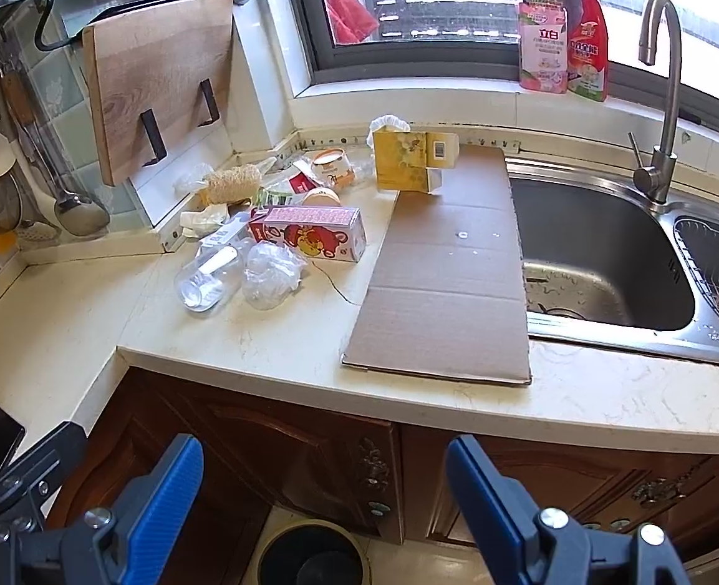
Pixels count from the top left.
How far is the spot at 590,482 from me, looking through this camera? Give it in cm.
36.0 cm
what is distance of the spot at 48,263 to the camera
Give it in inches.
24.5 in
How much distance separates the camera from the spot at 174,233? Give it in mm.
545 mm
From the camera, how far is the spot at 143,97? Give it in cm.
39.0 cm
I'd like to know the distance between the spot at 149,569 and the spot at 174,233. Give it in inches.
22.2 in
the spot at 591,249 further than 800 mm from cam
no
